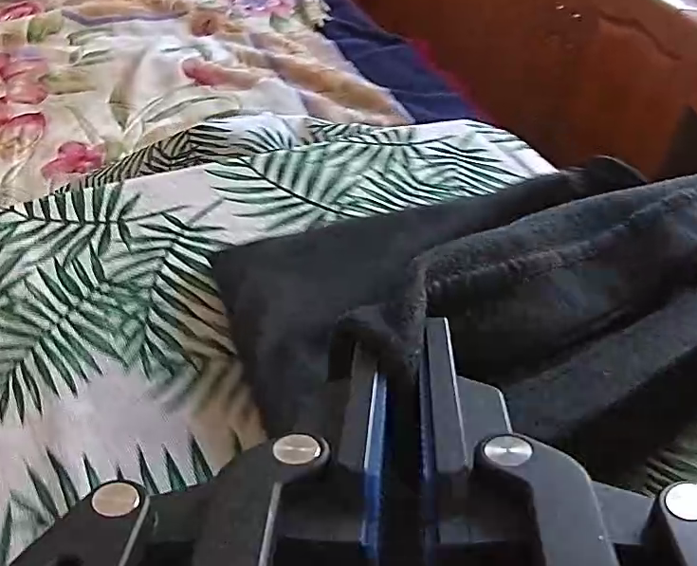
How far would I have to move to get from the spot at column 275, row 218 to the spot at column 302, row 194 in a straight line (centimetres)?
2.7 centimetres

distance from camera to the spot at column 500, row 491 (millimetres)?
77 millimetres

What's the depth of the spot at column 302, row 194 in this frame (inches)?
13.2 inches

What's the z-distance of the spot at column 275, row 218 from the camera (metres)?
0.317 metres

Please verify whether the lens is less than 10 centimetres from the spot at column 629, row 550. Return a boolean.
True

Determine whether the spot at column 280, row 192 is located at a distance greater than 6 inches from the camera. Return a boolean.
True

